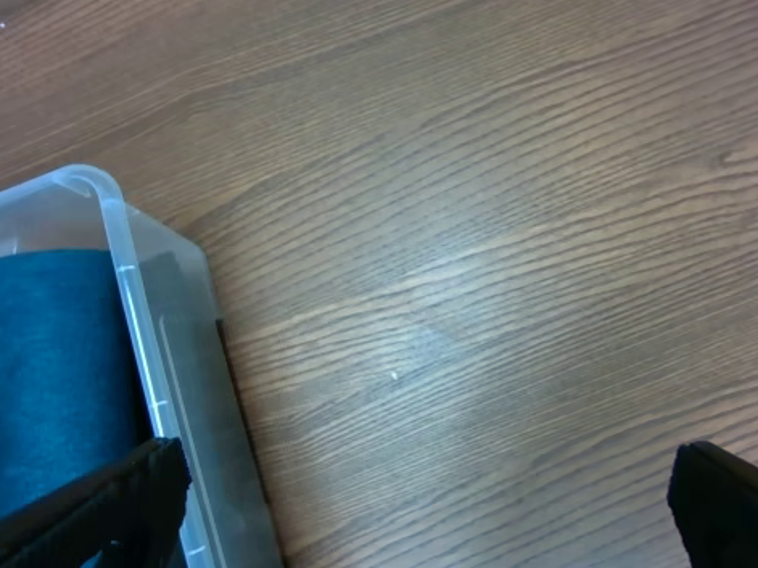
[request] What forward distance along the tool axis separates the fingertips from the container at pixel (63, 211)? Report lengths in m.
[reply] 0.258 m.
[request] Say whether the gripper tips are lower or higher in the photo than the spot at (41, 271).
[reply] Lower.
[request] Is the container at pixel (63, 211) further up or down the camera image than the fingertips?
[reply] Up.
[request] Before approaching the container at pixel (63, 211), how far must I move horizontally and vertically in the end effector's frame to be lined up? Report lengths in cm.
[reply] Left 24.5 cm, then down 3.3 cm.
